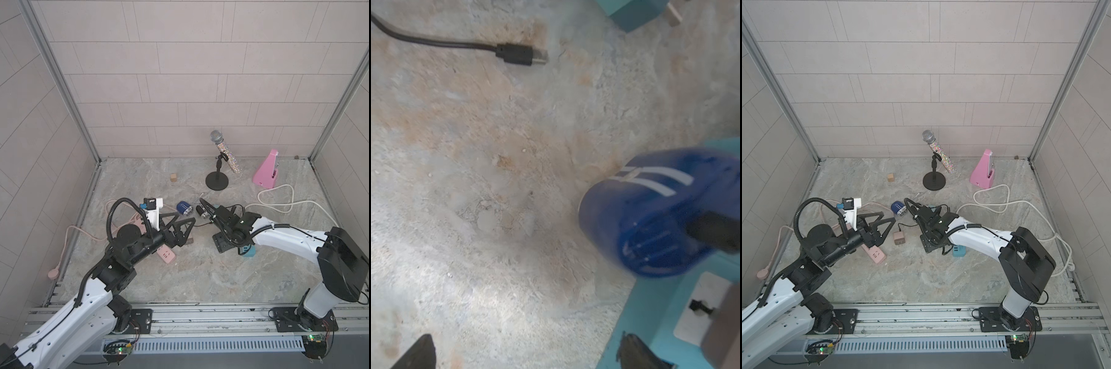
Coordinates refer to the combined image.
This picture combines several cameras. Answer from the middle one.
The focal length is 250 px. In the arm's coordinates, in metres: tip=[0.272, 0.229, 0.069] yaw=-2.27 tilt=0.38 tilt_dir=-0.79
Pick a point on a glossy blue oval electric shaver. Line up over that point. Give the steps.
Glossy blue oval electric shaver: pixel (655, 213)
Going straight down, the gripper lands at: (525, 287)
Error right in the image ≈ 0.040 m
Error up in the image ≈ 0.048 m
Image right, in the arm's axes = (cos(yaw), sin(yaw)) = (cos(-2.27), sin(-2.27)) = (-0.644, -0.765)
Image up, in the arm's axes = (-sin(yaw), cos(yaw)) = (0.765, -0.644)
Move = error right × image right + error up × image up = 0.040 × (-0.644, -0.765) + 0.048 × (0.765, -0.644) = (0.011, -0.062) m
Target = tip + move = (0.272, 0.229) + (0.011, -0.062) = (0.283, 0.167) m
Distance to move = √(0.011² + (-0.062)²) = 0.063 m
Lined up already (within 0.02 m)? 0.063 ≥ 0.02, so no
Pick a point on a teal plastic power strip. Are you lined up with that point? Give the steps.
Teal plastic power strip: pixel (652, 306)
Going straight down, the gripper lands at: (525, 287)
Error right in the image ≈ 0.066 m
Error up in the image ≈ -0.003 m
Image right, in the arm's axes = (cos(yaw), sin(yaw)) = (cos(-2.27), sin(-2.27)) = (-0.644, -0.765)
Image up, in the arm's axes = (-sin(yaw), cos(yaw)) = (0.765, -0.644)
Move = error right × image right + error up × image up = 0.066 × (-0.644, -0.765) + (-0.003) × (0.765, -0.644) = (-0.045, -0.049) m
Target = tip + move = (0.272, 0.229) + (-0.045, -0.049) = (0.227, 0.180) m
Distance to move = √((-0.045)² + (-0.049)²) = 0.067 m
Lined up (within 0.02 m)? 0.067 ≥ 0.02, so no
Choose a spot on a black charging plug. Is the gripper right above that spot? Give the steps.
Black charging plug: pixel (721, 232)
Going straight down, the gripper lands at: (525, 287)
Error right in the image ≈ 0.054 m
Error up in the image ≈ 0.045 m
Image right, in the arm's axes = (cos(yaw), sin(yaw)) = (cos(-2.27), sin(-2.27)) = (-0.644, -0.765)
Image up, in the arm's axes = (-sin(yaw), cos(yaw)) = (0.765, -0.644)
Move = error right × image right + error up × image up = 0.054 × (-0.644, -0.765) + 0.045 × (0.765, -0.644) = (0.000, -0.070) m
Target = tip + move = (0.272, 0.229) + (0.000, -0.070) = (0.272, 0.159) m
Distance to move = √(0.000² + (-0.070)²) = 0.070 m
Lined up (within 0.02 m)? 0.070 ≥ 0.02, so no
